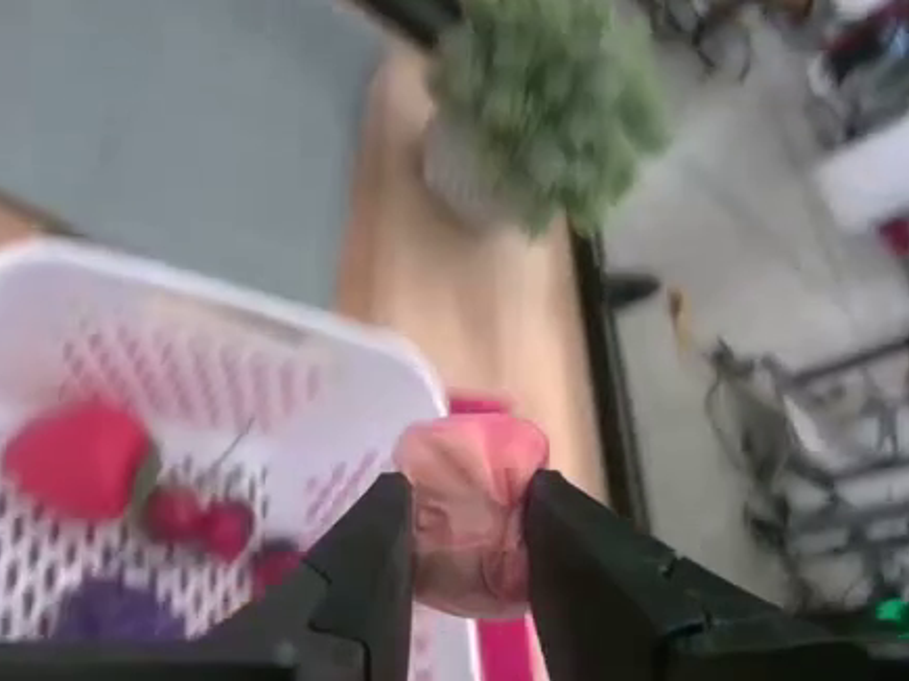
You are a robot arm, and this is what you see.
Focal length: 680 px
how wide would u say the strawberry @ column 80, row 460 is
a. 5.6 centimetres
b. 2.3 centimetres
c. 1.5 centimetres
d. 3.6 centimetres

d

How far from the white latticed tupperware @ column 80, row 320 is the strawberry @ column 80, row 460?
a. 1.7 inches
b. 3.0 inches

a

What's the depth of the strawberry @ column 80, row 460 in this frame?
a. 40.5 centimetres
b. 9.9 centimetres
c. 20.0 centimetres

c

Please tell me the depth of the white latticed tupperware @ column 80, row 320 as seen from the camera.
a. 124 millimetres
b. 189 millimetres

b

